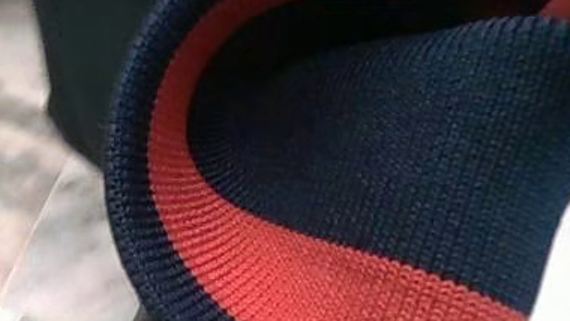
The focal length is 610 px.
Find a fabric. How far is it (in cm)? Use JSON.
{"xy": [359, 135], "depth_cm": 6.3}
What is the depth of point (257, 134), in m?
0.069
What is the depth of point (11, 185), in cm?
89.8
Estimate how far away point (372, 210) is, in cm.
5.9
